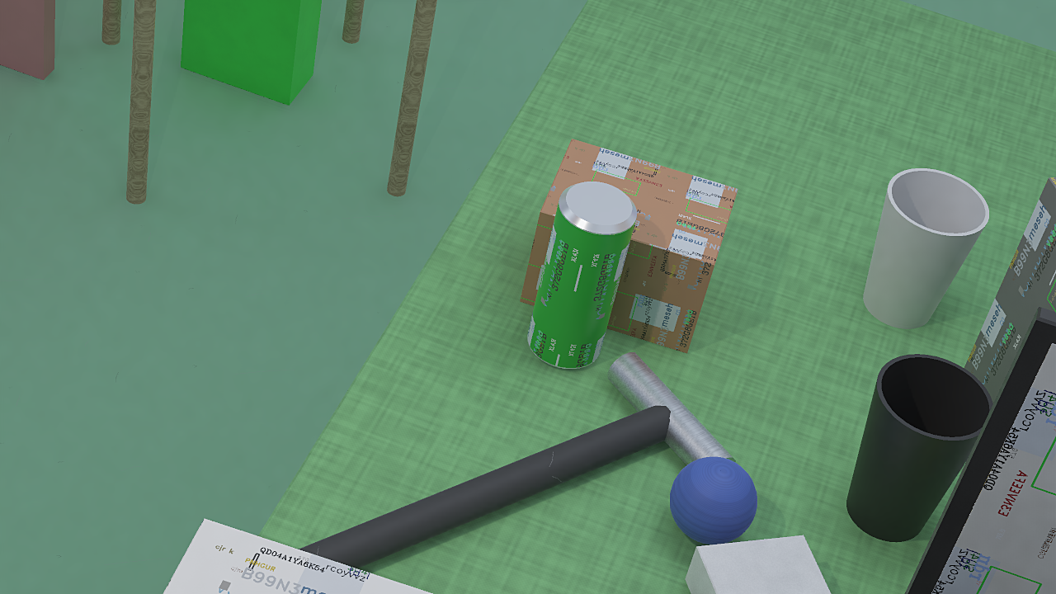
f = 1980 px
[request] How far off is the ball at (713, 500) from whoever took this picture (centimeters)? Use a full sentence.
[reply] From the look of it, the ball at (713, 500) is 125 centimetres from the camera.
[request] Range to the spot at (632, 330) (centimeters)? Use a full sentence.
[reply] From the look of it, the spot at (632, 330) is 142 centimetres from the camera.
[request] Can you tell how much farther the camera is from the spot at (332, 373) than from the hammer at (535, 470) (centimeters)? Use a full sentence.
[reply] The distance from the camera to the spot at (332, 373) exceeds that to the hammer at (535, 470) by 135 centimetres.
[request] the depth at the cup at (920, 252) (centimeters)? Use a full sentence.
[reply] The camera is separated from the cup at (920, 252) by 142 centimetres.
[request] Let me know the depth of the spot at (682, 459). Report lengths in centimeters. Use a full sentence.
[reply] In this image, the depth of the spot at (682, 459) is roughly 133 centimetres.
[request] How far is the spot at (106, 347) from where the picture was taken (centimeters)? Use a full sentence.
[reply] From the lens, the spot at (106, 347) is about 259 centimetres away.
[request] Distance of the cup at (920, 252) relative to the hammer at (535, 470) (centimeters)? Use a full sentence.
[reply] A string stretched from the hammer at (535, 470) to the cup at (920, 252) would measure 34 centimetres.
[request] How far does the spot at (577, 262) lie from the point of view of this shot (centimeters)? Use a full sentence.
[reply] The camera depth at the spot at (577, 262) is 132 centimetres.
